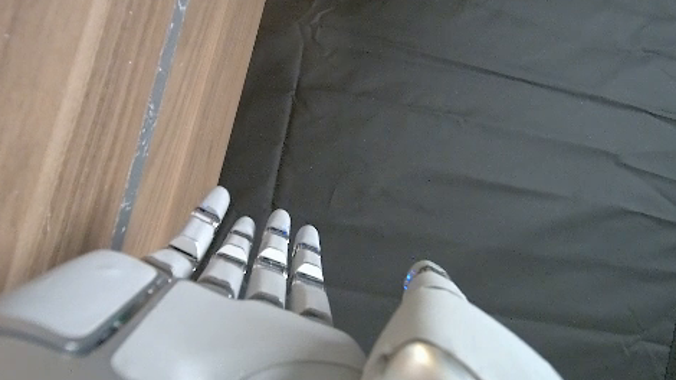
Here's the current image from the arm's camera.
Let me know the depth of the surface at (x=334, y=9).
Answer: 57.4 cm
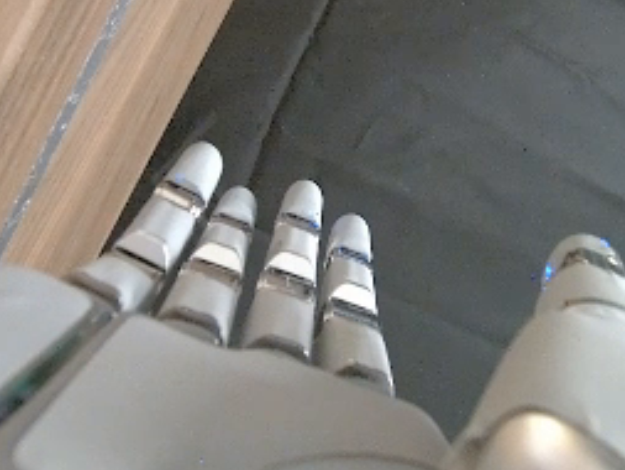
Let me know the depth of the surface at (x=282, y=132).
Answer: 58.4 cm
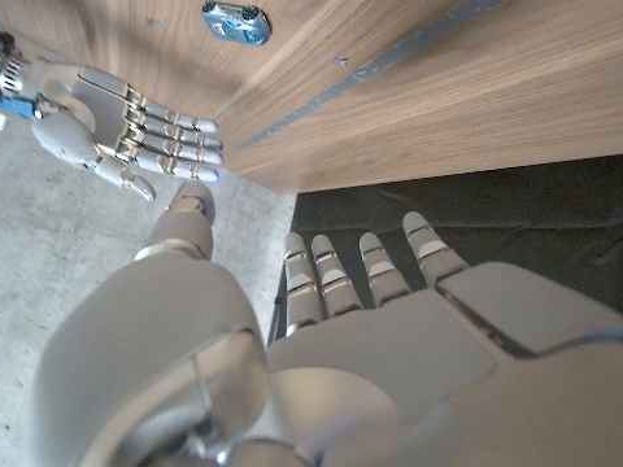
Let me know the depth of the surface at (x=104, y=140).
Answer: 32.8 cm
